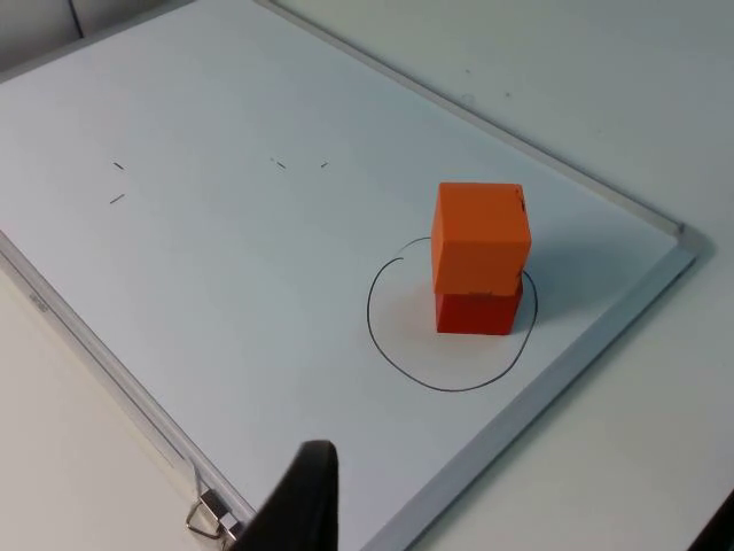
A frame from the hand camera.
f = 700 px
the spot at pixel x=271, y=17 camera distance	30 inches
the spot at pixel x=151, y=482 camera distance	16 inches
the spot at pixel x=619, y=284 camera distance	20 inches
